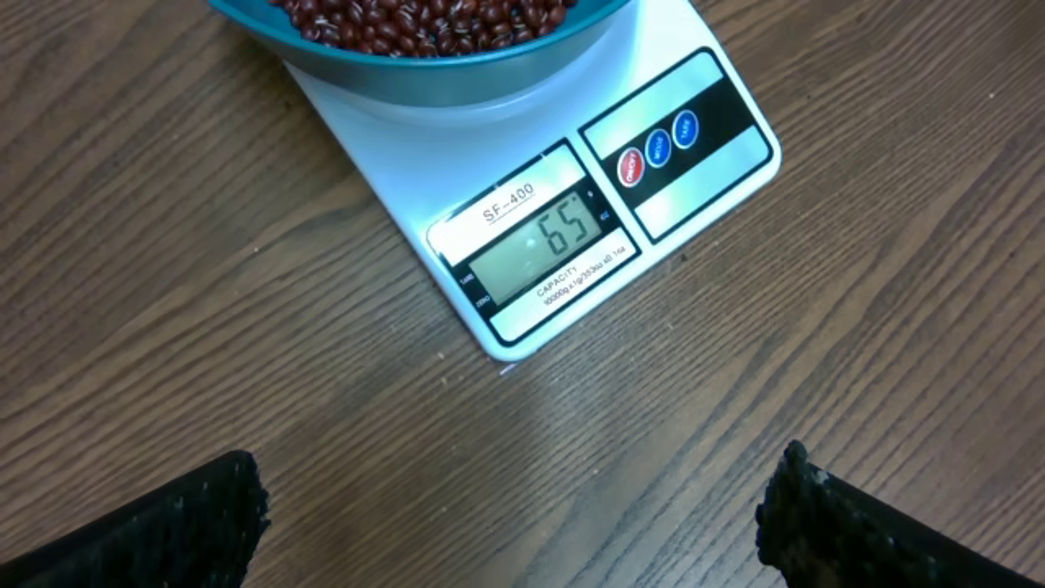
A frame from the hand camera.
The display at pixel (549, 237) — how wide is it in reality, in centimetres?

2.0

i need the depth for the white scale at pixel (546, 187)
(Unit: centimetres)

20.9

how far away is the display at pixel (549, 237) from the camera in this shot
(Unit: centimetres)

21.0

